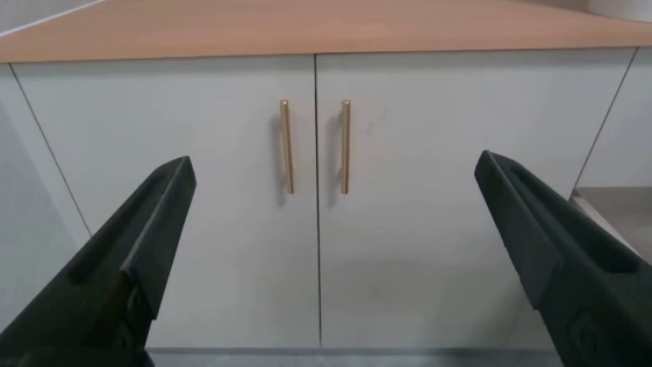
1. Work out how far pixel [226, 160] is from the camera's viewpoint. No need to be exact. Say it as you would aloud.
Fifty-two centimetres.
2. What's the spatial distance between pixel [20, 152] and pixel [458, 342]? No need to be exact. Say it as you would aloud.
Eighty-five centimetres.
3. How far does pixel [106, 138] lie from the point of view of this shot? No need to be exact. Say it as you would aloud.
Fifty centimetres.
